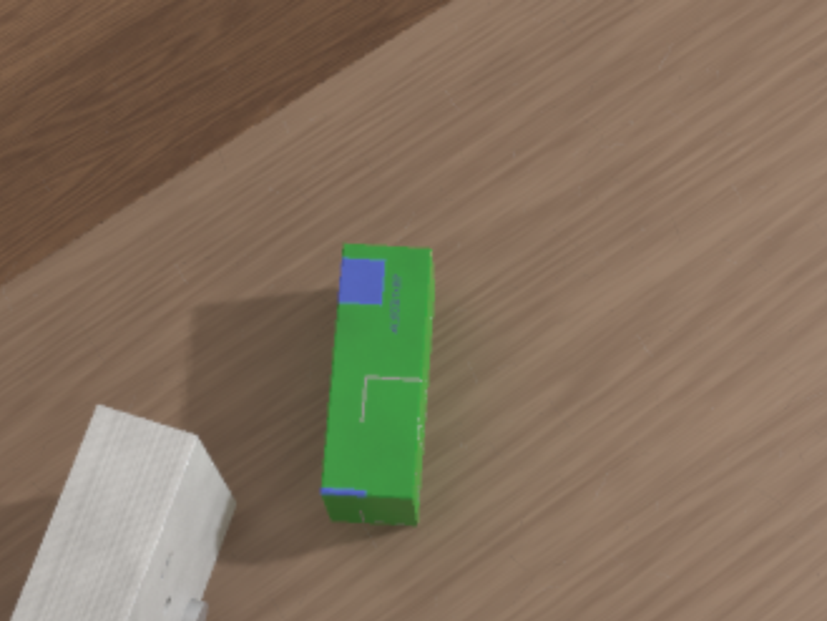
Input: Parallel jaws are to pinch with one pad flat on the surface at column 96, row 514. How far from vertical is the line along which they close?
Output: 0°
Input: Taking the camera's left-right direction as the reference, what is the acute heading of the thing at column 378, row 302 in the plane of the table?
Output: 86°
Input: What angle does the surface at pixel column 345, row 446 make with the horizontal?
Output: 0°
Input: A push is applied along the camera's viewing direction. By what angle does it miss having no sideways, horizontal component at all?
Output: 21°
